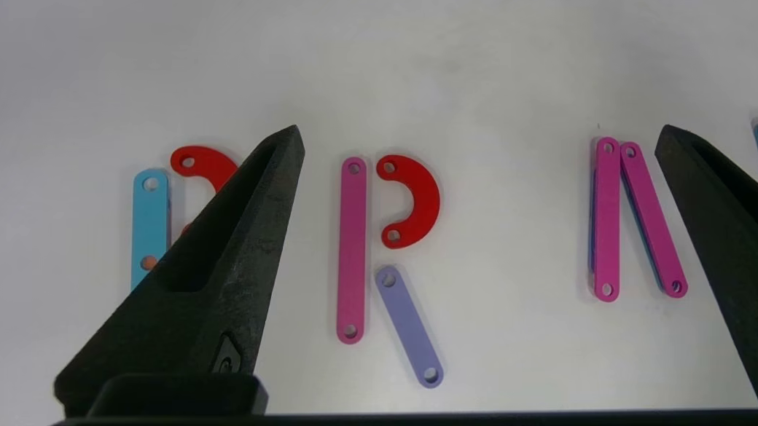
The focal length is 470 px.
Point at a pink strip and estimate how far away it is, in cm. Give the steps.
Position in the image: (670, 274)
Edge pixels: (625, 143), (678, 297)
Span in the image = sqrt((678 - 625)**2 + (297 - 143)**2) = 163 px
True span ~ 12.9 cm
Depth = focal length * true span / span in the image = 470 * 12.9 / 163 = 37.2 cm
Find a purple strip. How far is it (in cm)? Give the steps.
Position in the image: (414, 339)
Edge pixels: (384, 267), (435, 386)
Span in the image = sqrt((435 - 384)**2 + (386 - 267)**2) = 129 px
True span ~ 8.8 cm
Depth = focal length * true span / span in the image = 470 * 8.8 / 129 = 32.1 cm
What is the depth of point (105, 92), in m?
0.325
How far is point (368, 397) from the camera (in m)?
0.314
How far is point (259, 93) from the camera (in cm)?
34.7
